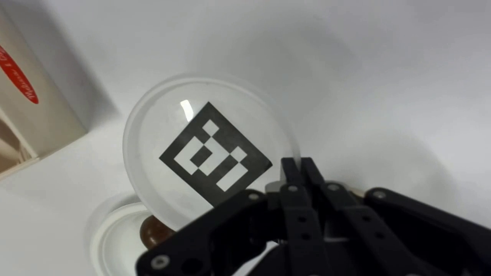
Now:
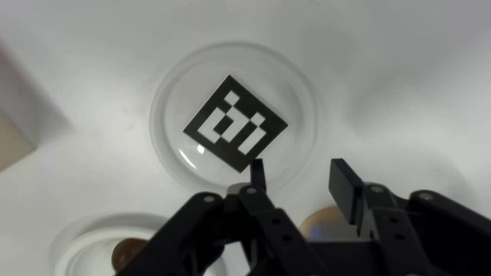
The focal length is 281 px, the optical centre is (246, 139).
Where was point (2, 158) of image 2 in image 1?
[65, 135]
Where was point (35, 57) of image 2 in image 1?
[96, 57]
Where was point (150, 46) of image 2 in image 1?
[187, 50]
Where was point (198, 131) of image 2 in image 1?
moved
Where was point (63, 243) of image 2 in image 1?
[99, 217]
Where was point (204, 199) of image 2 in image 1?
on the gripper
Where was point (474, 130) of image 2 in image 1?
[450, 125]
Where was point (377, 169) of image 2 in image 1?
[369, 157]
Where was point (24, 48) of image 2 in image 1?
[88, 50]
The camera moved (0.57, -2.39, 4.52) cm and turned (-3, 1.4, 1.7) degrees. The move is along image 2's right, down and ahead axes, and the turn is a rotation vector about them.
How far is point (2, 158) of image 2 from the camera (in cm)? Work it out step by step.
Same point in image 1: (65, 135)
Lens distortion: small
Without the rotation = (65, 135) rotated by (3, -1.4, -1.7) degrees = (55, 126)
Shift in x = 55 - 2 = 53 px
Pixels from centre = 55 - 246 = -191 px
Depth = (focal length * move right - pixels from centre * move ahead) / shift = (281 * 0.57 - (-191) * 4.52) / 53 = (160.17 - (-863.32)) / 53 = 1023.49 / 53 = 19.3 cm
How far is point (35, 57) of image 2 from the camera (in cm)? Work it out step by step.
Same point in image 1: (96, 57)
Lens distortion: small
Without the rotation = (96, 57) rotated by (3, -1.4, -1.7) degrees = (82, 44)
Shift in x = 82 - 35 = 47 px
Pixels from centre = 82 - 246 = -164 px
Depth = (focal length * move right - pixels from centre * move ahead) / shift = (281 * 0.57 - (-164) * 4.52) / 47 = (160.17 - (-741.28)) / 47 = 901.45 / 47 = 19.2 cm
